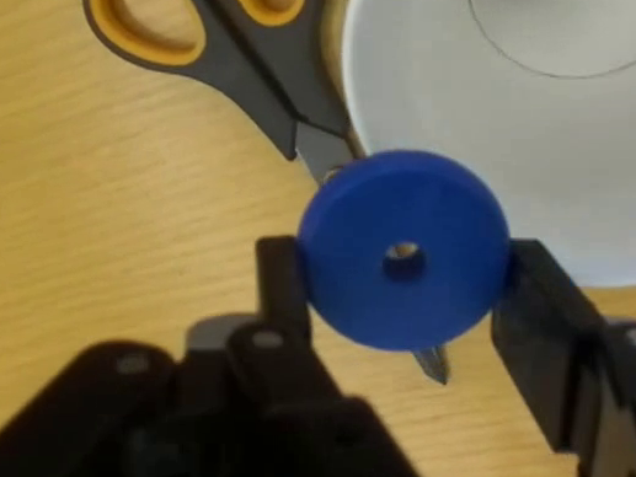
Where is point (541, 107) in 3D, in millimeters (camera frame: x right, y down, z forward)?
(60, -36, 249)

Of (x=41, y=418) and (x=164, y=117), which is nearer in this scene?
(x=41, y=418)

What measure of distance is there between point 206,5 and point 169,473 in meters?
0.192

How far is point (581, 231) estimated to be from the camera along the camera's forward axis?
0.617ft

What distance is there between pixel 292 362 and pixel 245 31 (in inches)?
7.24

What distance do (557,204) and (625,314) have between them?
0.114 meters

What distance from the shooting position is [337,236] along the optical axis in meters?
0.156

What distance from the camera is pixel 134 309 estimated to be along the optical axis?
34.3cm

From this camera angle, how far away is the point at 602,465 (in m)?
0.125

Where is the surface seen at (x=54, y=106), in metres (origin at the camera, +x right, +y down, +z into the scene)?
(-0.095, -0.048, 0.316)

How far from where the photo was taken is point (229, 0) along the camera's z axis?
0.281 m

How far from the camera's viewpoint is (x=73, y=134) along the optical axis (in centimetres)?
31.8

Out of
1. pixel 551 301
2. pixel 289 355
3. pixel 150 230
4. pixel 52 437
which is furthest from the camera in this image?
pixel 150 230

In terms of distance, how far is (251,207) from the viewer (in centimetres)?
31.4

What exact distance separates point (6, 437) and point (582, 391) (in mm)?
82

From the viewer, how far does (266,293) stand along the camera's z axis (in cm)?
14.4

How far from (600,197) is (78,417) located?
134mm

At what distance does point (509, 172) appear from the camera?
0.211m

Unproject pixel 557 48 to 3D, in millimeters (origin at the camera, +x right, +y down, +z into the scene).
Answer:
(68, -55, 263)

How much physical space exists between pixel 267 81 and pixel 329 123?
24 mm

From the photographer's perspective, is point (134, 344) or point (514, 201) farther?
point (514, 201)

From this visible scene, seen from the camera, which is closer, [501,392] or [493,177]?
[493,177]

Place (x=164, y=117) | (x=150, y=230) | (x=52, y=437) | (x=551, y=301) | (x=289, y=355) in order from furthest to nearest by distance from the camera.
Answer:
1. (x=150, y=230)
2. (x=164, y=117)
3. (x=551, y=301)
4. (x=289, y=355)
5. (x=52, y=437)
